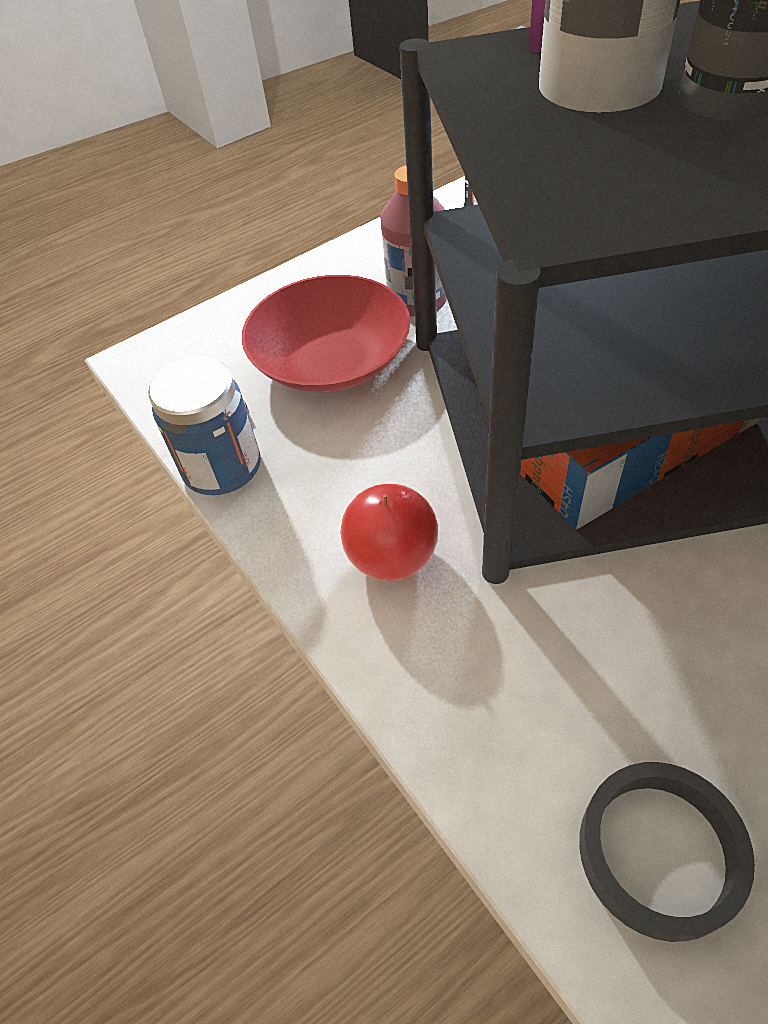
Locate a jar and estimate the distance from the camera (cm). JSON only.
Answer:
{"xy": [205, 425], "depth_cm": 57.6}

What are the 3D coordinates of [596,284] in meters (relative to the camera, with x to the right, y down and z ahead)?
(0.159, -0.170, 0.553)

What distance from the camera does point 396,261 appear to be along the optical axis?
0.723 m

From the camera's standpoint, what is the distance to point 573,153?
1.376ft

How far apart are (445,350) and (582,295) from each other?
0.627ft

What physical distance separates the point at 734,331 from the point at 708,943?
1.261 ft

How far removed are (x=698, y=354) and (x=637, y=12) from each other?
20.6 cm

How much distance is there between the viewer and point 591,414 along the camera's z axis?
474 mm

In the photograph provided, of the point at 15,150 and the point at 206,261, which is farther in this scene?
the point at 15,150

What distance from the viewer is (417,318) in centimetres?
70.8

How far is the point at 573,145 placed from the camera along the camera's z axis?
1.393 ft

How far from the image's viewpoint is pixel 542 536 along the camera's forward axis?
1.894ft

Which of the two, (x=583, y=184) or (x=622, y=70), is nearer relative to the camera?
(x=583, y=184)

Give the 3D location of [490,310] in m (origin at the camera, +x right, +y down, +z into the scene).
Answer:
(0.079, -0.149, 0.545)

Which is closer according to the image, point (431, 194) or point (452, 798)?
point (452, 798)

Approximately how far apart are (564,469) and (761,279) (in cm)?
19.9

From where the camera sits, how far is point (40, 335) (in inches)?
82.87

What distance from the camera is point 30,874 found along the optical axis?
1230 mm
